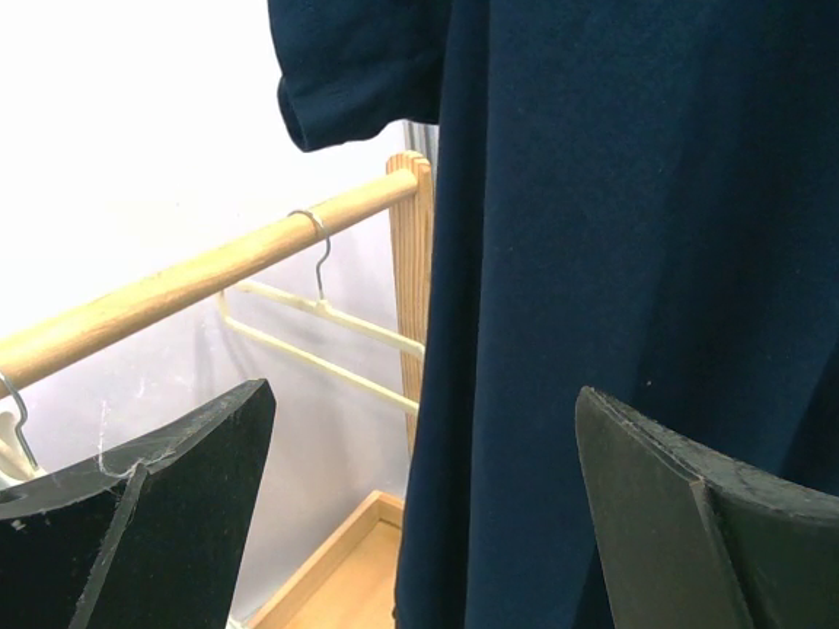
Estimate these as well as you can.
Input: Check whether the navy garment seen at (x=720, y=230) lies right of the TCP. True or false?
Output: true
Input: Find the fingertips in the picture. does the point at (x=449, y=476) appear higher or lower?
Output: lower
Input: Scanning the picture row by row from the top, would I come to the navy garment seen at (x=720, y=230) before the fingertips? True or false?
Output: true
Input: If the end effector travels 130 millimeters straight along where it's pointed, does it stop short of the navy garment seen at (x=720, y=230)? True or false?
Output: false
